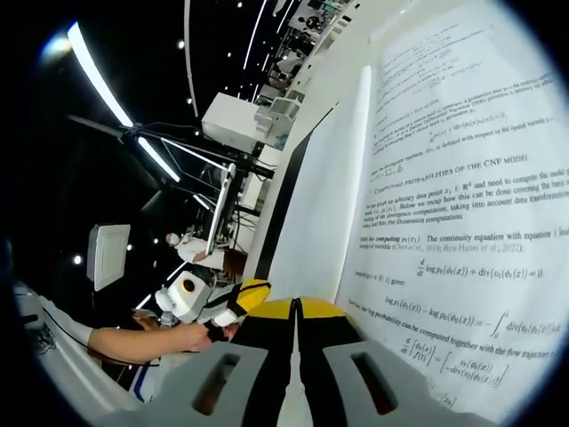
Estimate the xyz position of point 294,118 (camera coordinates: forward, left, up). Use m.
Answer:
(2.991, -0.045, 1.739)

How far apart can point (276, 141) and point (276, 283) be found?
13.178 ft

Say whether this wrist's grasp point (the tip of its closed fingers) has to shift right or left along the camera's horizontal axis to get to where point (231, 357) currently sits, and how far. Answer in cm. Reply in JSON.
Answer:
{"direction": "left", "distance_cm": 2.5}

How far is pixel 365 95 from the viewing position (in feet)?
0.481

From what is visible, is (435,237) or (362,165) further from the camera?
(362,165)

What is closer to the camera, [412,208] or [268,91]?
[412,208]

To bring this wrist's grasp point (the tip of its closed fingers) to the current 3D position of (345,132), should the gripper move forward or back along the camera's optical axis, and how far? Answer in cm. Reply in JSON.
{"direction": "forward", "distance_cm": 4.9}

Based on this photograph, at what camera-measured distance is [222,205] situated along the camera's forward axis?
1.592 feet

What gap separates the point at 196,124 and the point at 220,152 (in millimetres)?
4552

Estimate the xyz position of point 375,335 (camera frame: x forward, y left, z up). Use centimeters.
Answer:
(6.5, -3.7, -5.2)

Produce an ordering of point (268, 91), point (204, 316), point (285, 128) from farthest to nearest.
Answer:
point (268, 91)
point (285, 128)
point (204, 316)

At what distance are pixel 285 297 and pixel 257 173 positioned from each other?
21.82 inches

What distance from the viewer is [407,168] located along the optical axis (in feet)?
0.265

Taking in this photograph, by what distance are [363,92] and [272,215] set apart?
31.0 centimetres

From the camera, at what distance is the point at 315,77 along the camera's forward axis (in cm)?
62.3

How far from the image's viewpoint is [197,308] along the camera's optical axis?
0.790 ft

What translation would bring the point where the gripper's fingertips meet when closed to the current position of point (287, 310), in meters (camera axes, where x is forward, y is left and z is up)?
(-0.035, 0.006, 0.013)

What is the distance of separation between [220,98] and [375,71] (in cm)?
509.0

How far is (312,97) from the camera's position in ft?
1.643

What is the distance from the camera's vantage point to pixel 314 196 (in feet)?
0.680

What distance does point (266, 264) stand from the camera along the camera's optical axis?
0.317 m

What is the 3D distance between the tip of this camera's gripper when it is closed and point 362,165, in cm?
11.1

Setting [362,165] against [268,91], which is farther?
[268,91]

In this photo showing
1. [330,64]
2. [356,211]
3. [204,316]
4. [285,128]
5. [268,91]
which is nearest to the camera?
[356,211]

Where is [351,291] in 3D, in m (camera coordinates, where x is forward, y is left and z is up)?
(0.095, -0.033, -0.041)

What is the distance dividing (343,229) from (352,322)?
6.4cm

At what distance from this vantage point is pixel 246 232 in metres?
1.908
